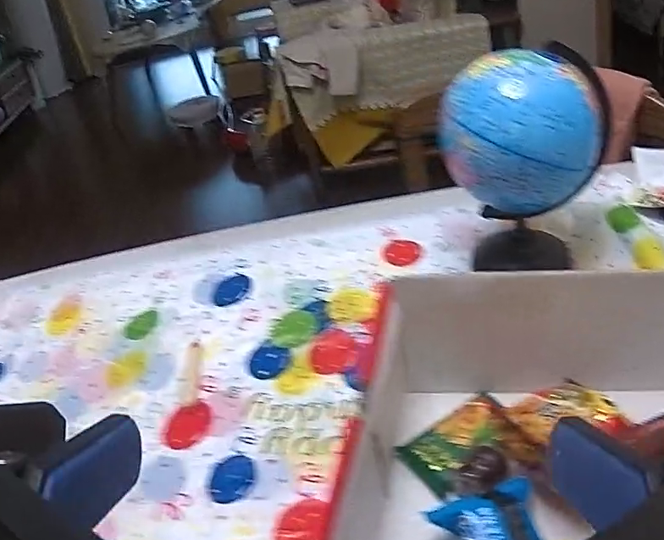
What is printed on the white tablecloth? Colourful balloons
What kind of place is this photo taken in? It is an indoor room in a home, with a dark, shiny floor and furniture in the background.
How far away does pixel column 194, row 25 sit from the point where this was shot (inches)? 133.2
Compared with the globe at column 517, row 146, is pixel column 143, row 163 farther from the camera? yep
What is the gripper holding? Nothing
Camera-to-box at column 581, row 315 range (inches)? 16.1
